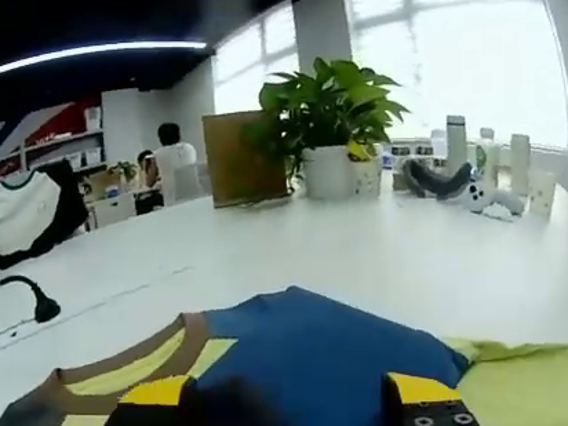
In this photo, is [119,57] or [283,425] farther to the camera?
[119,57]

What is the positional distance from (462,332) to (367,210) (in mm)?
408

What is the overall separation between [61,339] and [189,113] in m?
5.027

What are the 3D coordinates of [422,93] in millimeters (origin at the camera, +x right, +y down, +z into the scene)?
(1060, -972, 1952)

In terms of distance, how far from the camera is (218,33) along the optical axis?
3344mm

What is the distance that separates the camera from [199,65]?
4.145 metres

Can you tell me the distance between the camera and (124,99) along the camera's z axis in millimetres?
4283

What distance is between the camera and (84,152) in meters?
3.781

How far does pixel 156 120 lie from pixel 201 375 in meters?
5.426

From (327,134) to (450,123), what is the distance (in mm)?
412

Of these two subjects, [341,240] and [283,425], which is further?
[341,240]

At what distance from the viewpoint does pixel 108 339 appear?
19.9 cm

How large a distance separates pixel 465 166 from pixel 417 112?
1.769 meters

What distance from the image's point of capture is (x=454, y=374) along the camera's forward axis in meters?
0.114

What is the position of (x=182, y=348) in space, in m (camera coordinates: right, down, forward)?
(-0.072, 0.092, 0.178)

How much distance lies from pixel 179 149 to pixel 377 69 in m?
1.851

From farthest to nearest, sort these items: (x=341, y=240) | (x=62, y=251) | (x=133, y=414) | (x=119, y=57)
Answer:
(x=119, y=57)
(x=62, y=251)
(x=341, y=240)
(x=133, y=414)

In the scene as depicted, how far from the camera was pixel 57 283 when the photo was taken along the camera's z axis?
342 millimetres

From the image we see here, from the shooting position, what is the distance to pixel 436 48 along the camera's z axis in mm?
1752

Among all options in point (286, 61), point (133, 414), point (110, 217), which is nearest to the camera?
point (133, 414)

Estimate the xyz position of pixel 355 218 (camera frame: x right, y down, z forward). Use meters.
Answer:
(0.123, 0.008, 0.494)

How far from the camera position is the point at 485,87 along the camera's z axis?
1565 mm

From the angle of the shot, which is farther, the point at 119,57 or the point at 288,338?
the point at 119,57
